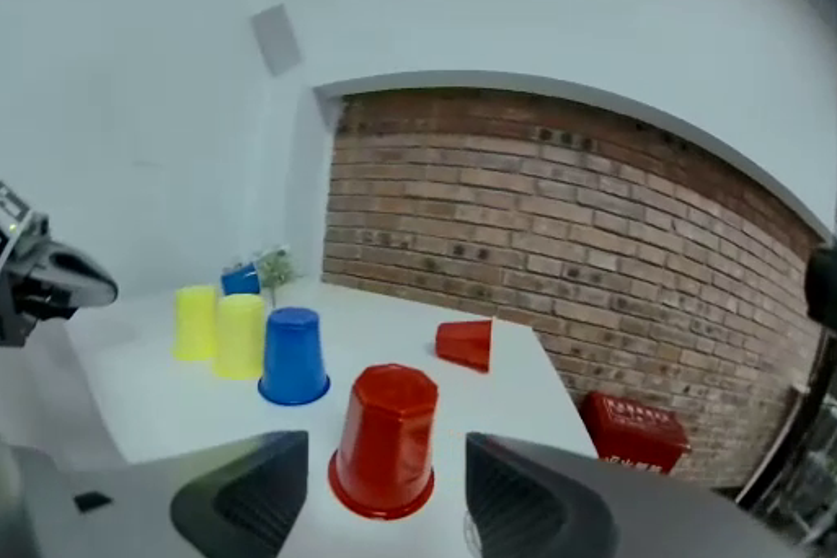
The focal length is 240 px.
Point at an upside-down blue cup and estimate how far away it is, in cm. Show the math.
Pixel: (292, 354)
Edges: (265, 356), (322, 356)
Span in the image = 322 - 265 = 57 px
Actual span: about 5.1 cm
Distance = focal length * actual span / span in the image = 240 * 5.1 / 57 = 21.5 cm
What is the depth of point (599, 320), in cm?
64.0
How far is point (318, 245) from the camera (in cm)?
91.6
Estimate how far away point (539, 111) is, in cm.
56.1
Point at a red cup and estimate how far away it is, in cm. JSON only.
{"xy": [385, 441], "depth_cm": 10.9}
